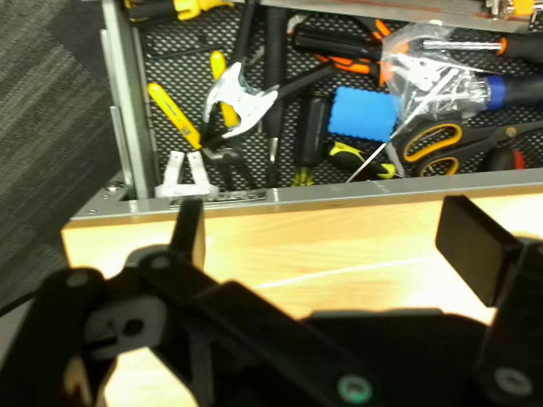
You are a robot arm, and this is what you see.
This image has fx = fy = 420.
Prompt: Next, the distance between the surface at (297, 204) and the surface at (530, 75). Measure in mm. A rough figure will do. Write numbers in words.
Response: two hundred sixty-five millimetres

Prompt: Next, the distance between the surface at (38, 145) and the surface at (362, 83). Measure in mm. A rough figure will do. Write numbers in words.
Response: one thousand eighty-three millimetres

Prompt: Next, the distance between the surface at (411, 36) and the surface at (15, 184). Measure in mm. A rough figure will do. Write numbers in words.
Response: one thousand two hundred thirty-five millimetres

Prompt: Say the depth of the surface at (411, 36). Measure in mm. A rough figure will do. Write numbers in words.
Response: four hundred ten millimetres

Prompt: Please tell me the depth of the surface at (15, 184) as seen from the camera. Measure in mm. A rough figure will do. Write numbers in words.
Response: one thousand two hundred fifty-one millimetres

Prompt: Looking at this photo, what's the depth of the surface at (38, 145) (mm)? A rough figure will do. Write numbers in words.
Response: one thousand two hundred seven millimetres

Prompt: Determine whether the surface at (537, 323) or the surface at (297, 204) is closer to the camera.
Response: the surface at (537, 323)

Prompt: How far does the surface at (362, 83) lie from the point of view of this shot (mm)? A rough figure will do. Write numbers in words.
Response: four hundred forty-three millimetres

